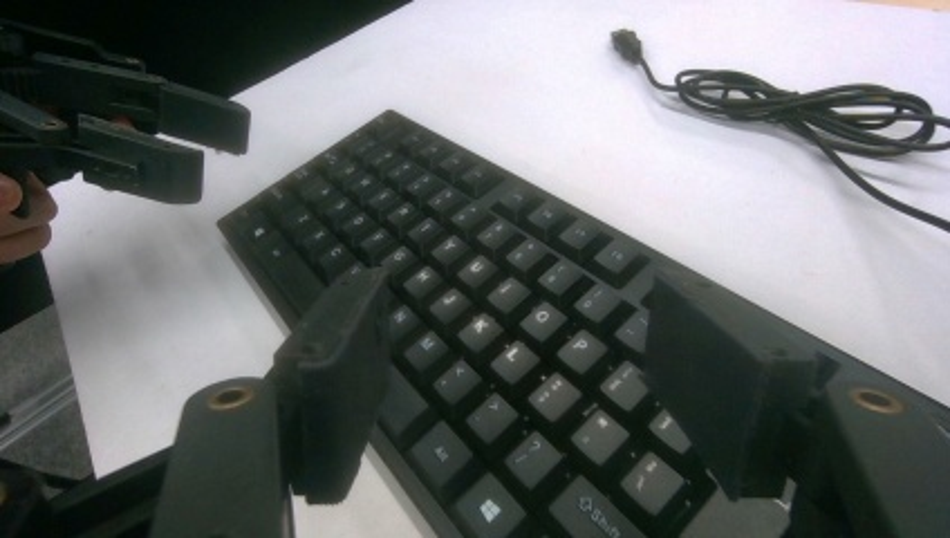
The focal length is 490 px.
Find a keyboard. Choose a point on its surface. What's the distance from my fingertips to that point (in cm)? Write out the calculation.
Where the fingertips would meet: pixel (512, 297), depth ~ 11.2 cm
Keyboard: pixel (529, 442), depth ~ 15.2 cm
Forward = object depth - fingertip depth = 15.2 - 11.2 = 4.0 cm
Right of the fingertips ~ 0.9 cm
Down from the fingertips ~ 4.8 cm
Straight-line distance = sqrt(forward**2 + right**2 + down**2) = sqrt(4.0**2 + 0.9**2 + 4.8**2) = 6.3 cm
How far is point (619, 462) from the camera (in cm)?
14.3
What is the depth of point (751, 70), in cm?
29.6
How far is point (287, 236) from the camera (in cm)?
25.3
